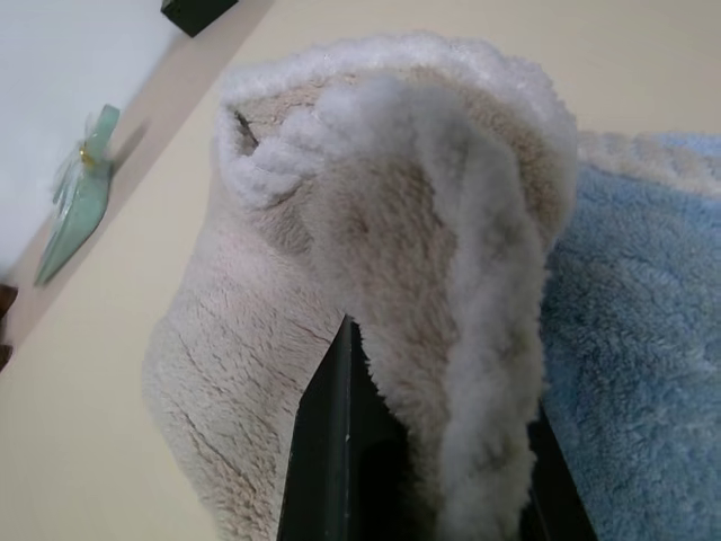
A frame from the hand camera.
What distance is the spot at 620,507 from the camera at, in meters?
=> about 0.074 m
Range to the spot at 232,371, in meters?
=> about 0.106 m
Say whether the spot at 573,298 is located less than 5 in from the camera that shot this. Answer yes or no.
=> yes
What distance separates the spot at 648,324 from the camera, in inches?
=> about 3.1 in
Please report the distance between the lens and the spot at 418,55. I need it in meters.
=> about 0.074 m
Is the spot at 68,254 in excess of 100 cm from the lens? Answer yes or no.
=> no
